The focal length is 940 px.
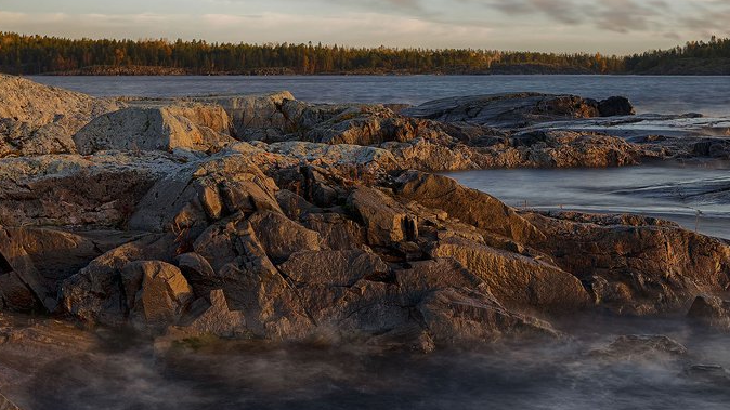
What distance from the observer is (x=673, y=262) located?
1051 cm

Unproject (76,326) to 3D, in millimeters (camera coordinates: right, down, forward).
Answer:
(-2743, 1157, 9248)

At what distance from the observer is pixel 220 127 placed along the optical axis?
80.1 ft

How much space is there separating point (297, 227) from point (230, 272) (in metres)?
0.93

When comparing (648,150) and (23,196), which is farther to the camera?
(648,150)

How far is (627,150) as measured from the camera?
2937cm

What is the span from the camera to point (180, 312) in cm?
921

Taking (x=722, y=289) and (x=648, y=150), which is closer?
(x=722, y=289)

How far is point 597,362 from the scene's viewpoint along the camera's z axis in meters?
8.34

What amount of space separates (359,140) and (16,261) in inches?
756

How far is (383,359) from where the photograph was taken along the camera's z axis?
28.1 feet

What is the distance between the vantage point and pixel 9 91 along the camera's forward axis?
14.7 m

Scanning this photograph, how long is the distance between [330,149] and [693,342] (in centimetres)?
1365

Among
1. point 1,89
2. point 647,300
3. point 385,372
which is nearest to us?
point 385,372

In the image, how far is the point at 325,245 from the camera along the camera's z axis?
32.7ft

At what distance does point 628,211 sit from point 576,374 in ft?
31.0

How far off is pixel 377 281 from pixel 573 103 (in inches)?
1518

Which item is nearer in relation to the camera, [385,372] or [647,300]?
[385,372]

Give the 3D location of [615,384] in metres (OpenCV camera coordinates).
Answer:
(2.13, 1.53, 7.83)

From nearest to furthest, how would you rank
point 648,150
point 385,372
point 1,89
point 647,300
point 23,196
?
1. point 385,372
2. point 647,300
3. point 23,196
4. point 1,89
5. point 648,150

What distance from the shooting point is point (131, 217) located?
1147cm

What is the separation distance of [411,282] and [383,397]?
6.45 ft

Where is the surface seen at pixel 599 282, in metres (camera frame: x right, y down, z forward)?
(2.56, 0.85, 10.09)
